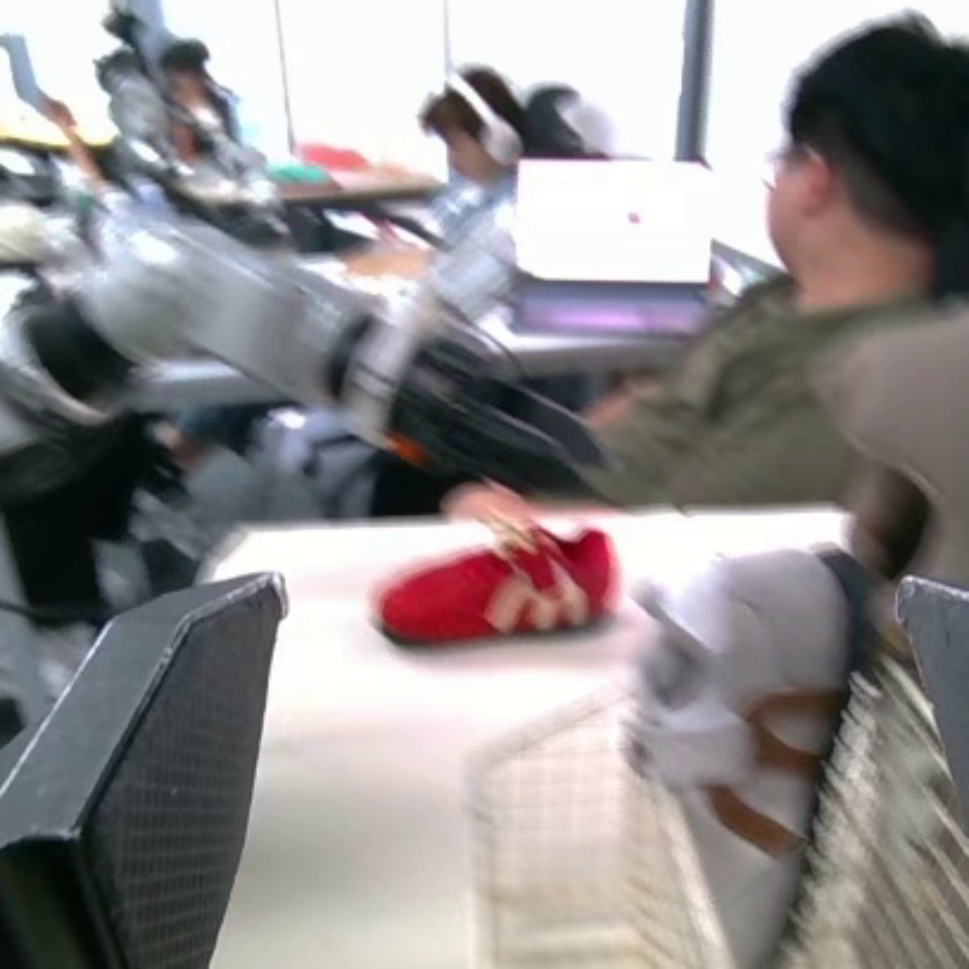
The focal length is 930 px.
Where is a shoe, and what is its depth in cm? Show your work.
Pixel: (540, 583)
Opposite edges: (378, 599), (616, 572)
Apparent size = √((616 - 378)² + (599 - 572)²) = 240 px
Real size ≈ 15.8 cm
Depth = focal length · real size / apparent size = 930 · 15.8 / 240 = 61.2 cm
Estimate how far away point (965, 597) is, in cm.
9.1
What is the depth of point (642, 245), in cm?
149.9
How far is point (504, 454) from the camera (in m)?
0.42
